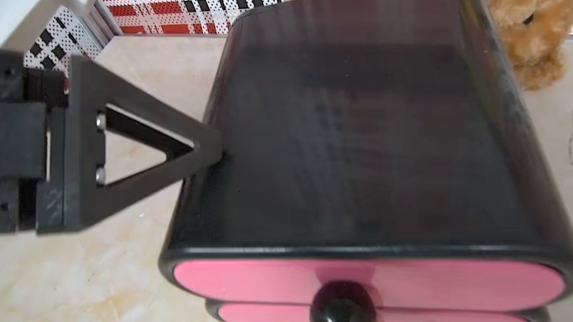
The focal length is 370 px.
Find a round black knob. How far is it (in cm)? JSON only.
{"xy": [341, 308], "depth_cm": 16.1}
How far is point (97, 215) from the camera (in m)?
0.156
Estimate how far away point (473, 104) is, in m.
0.187
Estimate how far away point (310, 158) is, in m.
0.193
